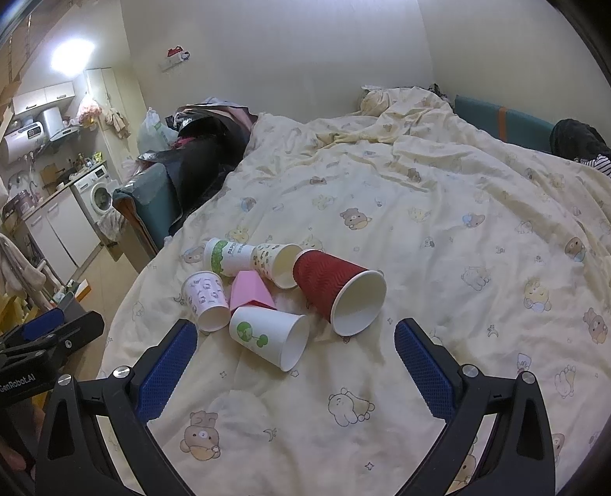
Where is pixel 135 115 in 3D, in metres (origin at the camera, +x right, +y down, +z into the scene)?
(-2.319, -1.864, 2.328)

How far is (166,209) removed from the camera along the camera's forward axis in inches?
22.18

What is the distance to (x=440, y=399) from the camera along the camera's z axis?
6.3 centimetres

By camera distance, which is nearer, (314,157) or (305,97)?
(314,157)

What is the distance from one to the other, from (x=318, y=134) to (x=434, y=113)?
1.901 ft

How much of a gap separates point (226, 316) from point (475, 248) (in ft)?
1.370

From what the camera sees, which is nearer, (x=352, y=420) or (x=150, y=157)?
(x=352, y=420)

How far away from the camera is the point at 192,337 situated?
0.351ft

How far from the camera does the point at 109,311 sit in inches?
44.29

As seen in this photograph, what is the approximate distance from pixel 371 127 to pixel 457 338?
1.003m

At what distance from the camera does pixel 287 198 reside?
58.9cm

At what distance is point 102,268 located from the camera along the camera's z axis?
1584 mm

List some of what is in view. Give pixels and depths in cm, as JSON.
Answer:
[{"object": "green tree", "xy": [268, 335], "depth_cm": 24.5}, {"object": "pink cup", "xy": [249, 292], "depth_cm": 31.0}, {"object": "green-banded white cup", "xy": [227, 256], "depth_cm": 37.8}, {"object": "dotted cup", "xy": [276, 262], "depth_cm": 34.7}, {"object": "red ribbed cup", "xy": [337, 290], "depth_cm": 25.7}, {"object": "white cartoon-print cup", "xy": [206, 299], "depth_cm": 30.6}]

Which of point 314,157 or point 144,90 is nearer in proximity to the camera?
point 314,157

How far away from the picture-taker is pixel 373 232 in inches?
16.89

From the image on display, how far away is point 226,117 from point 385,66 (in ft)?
3.561

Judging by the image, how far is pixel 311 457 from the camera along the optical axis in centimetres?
17.5

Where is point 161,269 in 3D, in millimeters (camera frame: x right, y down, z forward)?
(-280, 41, 406)
